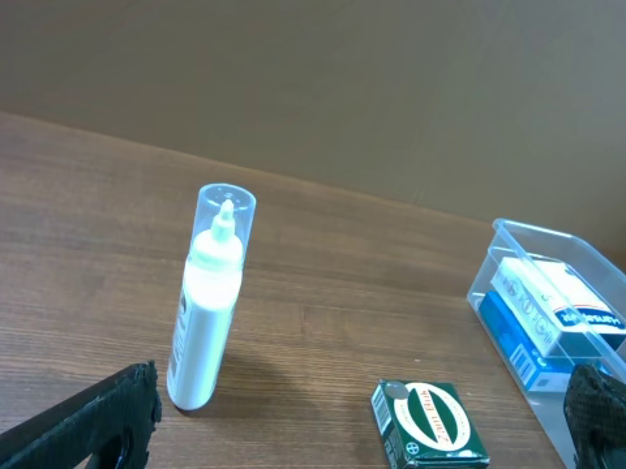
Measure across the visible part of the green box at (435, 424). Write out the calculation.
Actual size ≈ 6.6 cm
Endpoints: (377, 424), (472, 424)
Size in the image = 472 - 377 = 95 px
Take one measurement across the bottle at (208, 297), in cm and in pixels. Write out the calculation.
Actual size ≈ 2.8 cm
Endpoints: (181, 292), (235, 302)
Size in the image = √((235 - 181)² + (302 - 292)²) = 55 px
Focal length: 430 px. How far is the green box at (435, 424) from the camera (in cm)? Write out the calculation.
Depth = focal length × actual size / size in the image = 430 × 6.6 / 95 = 29.9 cm
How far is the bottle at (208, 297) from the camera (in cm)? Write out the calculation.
Depth = focal length × actual size / size in the image = 430 × 2.8 / 55 = 21.9 cm
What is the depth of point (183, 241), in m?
0.41
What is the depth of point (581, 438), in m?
0.09
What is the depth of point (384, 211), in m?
0.62
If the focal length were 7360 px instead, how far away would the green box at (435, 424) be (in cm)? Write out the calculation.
Depth = focal length × actual size / size in the image = 7360 × 6.6 / 95 = 511.3 cm
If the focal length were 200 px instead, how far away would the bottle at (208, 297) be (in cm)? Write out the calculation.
Depth = focal length × actual size / size in the image = 200 × 2.8 / 55 = 10.2 cm
